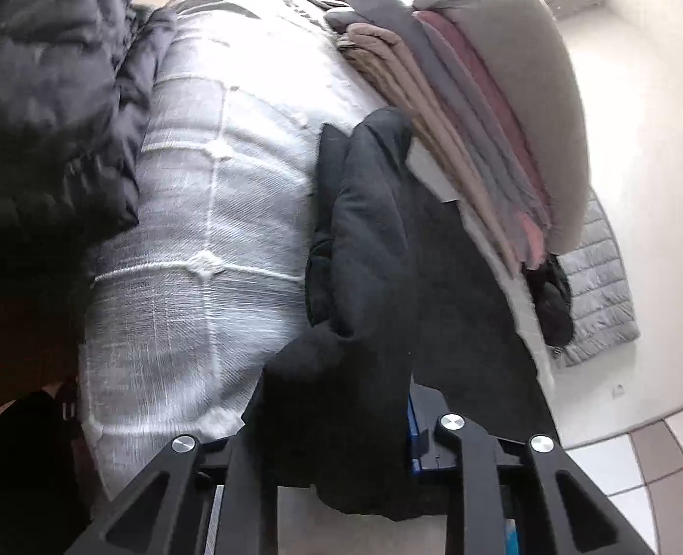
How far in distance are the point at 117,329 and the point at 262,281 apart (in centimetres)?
7.6

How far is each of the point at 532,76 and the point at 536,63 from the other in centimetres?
3.6

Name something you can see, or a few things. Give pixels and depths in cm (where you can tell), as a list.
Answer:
- dark puffer jacket (52, 115)
- large black garment (357, 287): 11.3 cm
- white quilted bed (204, 203): 13.6 cm

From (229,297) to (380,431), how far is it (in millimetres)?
89

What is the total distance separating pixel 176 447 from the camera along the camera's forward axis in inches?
2.57

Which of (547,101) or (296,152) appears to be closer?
(296,152)

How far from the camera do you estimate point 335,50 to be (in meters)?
0.445

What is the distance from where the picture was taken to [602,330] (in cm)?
118.1

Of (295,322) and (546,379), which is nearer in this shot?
(295,322)

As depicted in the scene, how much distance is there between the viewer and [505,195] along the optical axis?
703mm

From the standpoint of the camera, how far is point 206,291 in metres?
0.125

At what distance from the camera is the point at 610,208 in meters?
1.170

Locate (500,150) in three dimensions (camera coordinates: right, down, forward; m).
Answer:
(0.382, -0.318, 0.625)

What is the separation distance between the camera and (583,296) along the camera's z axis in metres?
1.247

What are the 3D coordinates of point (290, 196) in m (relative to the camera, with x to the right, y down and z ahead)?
(-0.032, -0.051, 0.186)

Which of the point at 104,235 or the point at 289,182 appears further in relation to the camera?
the point at 289,182

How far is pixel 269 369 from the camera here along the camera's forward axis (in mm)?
89

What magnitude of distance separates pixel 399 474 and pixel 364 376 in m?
0.037
